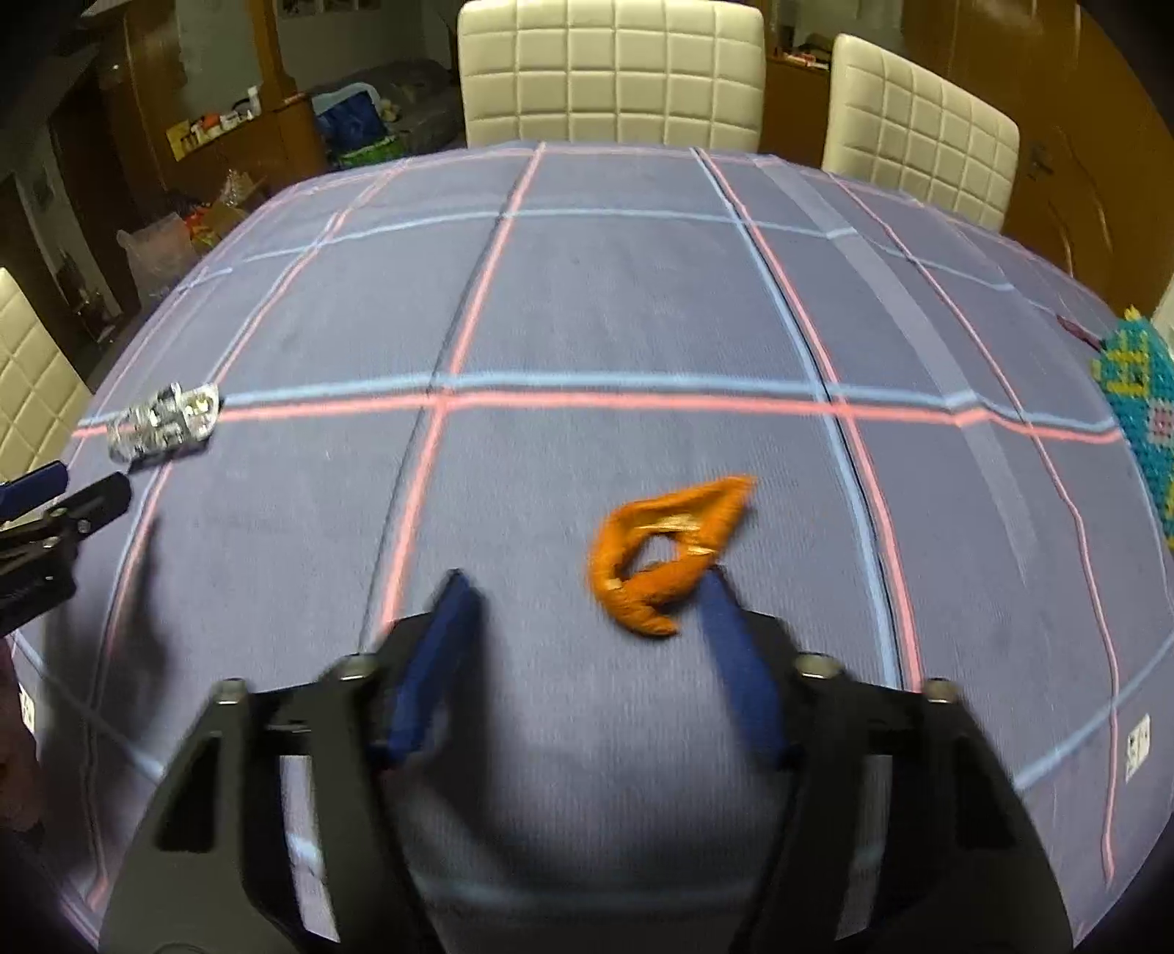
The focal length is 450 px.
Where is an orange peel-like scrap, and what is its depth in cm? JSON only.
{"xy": [703, 514], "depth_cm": 13.0}
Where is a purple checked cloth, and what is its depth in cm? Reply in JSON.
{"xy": [458, 356], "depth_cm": 17.9}
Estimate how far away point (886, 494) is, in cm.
13.8
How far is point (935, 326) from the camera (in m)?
0.201
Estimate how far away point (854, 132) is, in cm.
39.6
